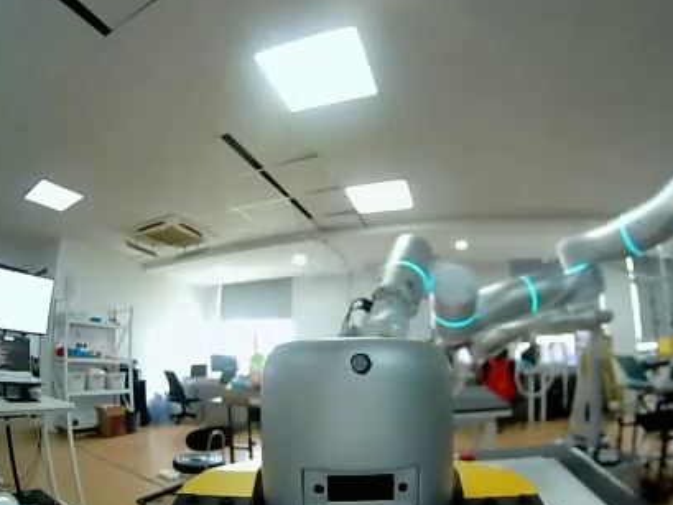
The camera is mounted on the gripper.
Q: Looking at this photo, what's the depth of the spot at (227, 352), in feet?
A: 17.5
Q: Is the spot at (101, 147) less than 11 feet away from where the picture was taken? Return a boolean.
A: True
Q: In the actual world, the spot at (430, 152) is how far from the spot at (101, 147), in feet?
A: 8.9
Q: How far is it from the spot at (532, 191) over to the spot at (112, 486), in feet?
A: 15.4
